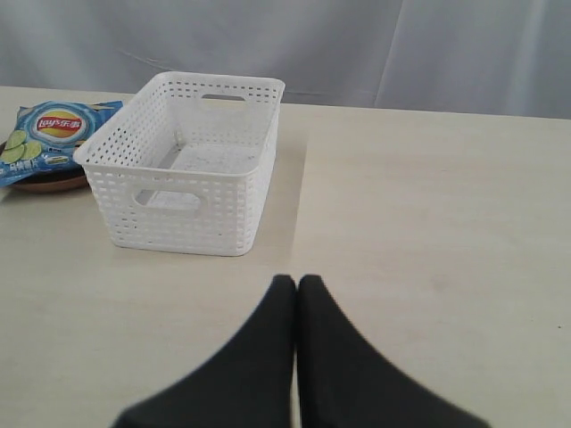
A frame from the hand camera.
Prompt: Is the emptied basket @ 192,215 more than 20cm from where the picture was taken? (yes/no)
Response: yes

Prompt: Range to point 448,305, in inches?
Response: 13.8

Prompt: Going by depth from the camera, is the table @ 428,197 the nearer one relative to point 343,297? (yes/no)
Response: no

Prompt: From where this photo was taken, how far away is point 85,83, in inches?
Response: 41.8

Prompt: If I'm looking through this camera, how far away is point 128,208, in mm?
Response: 367

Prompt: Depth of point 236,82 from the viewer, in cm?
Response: 50.7

